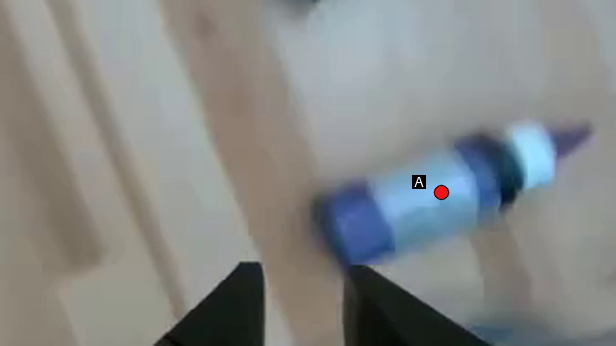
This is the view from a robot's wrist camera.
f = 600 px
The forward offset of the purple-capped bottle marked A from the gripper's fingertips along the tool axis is five inches.
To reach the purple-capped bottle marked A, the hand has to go right.
